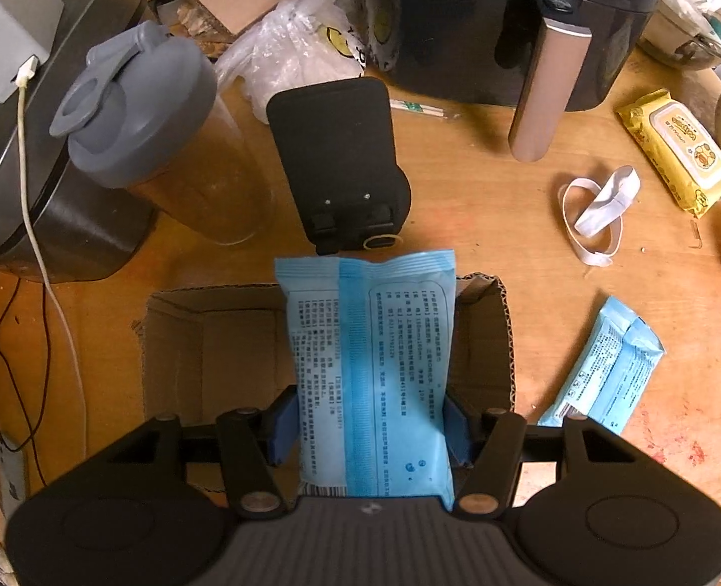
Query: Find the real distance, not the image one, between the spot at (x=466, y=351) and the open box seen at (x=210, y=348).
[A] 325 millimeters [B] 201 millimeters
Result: B
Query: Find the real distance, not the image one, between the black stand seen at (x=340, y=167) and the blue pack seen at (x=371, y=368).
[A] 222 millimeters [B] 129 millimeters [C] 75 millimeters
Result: B
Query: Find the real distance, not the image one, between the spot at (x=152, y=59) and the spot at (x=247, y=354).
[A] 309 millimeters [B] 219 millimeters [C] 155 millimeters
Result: B
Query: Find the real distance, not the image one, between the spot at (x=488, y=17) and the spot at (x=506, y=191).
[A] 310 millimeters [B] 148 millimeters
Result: B
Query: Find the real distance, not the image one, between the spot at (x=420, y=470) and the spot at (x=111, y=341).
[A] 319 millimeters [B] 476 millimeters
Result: A
